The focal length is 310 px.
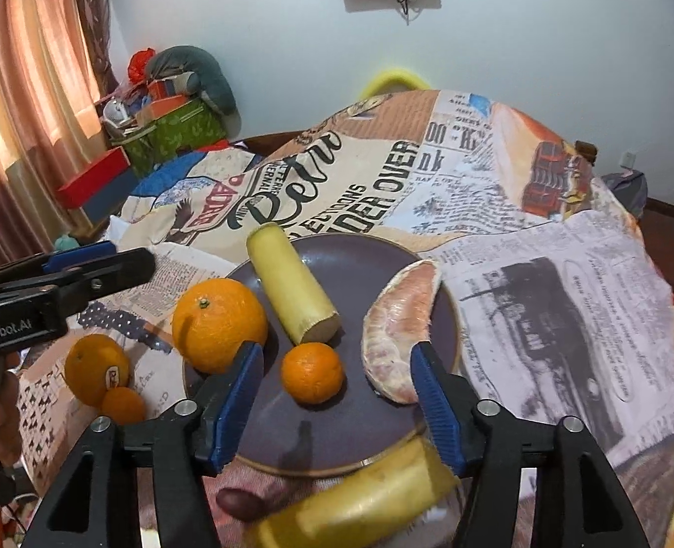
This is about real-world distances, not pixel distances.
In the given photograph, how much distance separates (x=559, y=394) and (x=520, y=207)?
0.730 ft

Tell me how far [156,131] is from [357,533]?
1.619 metres

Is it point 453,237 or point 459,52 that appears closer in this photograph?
point 453,237

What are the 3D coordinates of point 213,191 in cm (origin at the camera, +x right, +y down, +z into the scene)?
(-17.2, -11.5, 39.4)

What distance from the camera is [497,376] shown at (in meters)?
0.164

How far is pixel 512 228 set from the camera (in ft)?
0.886

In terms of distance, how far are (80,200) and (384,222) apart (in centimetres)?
102.4

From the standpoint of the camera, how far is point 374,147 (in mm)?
453

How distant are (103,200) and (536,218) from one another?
1.179 m

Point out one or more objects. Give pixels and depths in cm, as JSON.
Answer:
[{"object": "dark purple plate", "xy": [373, 262], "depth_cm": 24.0}, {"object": "pomelo segment", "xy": [400, 335], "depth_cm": 17.5}, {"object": "green basket", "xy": [170, 136], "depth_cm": 122.7}]

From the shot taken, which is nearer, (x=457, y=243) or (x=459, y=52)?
(x=457, y=243)

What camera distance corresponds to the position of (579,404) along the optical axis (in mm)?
138

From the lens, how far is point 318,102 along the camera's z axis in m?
1.347

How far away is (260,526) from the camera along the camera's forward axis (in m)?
0.106

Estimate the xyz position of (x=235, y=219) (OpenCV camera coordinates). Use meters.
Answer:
(-0.117, -0.063, 0.338)

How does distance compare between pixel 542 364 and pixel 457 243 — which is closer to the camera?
pixel 542 364

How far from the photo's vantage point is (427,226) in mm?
303

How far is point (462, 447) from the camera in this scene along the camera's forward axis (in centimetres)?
6.4
